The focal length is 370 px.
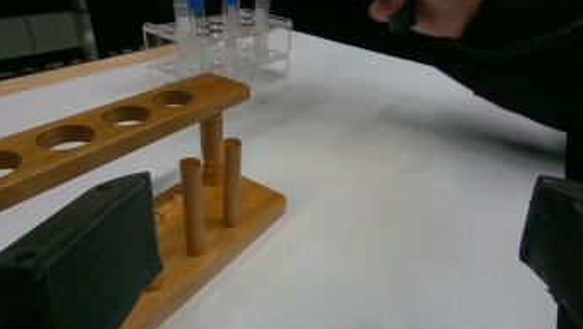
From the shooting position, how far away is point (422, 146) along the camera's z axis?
364 millimetres

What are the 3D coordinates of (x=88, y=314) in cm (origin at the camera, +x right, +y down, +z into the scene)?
(-3.5, 2.6, 6.5)

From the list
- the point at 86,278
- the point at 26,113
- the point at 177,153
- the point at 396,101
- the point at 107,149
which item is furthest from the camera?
the point at 396,101

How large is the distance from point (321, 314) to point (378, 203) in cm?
11.2

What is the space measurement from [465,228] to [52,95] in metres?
0.41

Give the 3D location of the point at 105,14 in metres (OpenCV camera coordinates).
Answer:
(-1.087, -0.878, 2.224)

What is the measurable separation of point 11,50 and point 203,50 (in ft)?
5.34

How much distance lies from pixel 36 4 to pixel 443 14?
2.13 meters

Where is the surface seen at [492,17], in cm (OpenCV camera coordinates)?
(17.6, -12.8, 32.1)

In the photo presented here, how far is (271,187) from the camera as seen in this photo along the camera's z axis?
11.35 inches

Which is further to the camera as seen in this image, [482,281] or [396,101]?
[396,101]

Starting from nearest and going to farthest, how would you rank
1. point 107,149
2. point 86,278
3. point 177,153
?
point 86,278 < point 107,149 < point 177,153

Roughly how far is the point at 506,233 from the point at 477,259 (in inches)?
1.70

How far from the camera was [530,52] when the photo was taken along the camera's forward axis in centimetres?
32.3

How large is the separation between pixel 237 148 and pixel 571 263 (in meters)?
0.15

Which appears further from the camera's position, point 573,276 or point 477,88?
point 477,88

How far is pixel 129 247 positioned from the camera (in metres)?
0.08

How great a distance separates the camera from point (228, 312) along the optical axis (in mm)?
192

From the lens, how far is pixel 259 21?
43.2cm

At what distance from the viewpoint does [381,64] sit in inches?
23.28

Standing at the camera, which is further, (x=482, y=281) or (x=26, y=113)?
(x=26, y=113)

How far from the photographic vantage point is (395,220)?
0.27 meters

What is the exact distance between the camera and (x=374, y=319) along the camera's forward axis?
0.635 feet
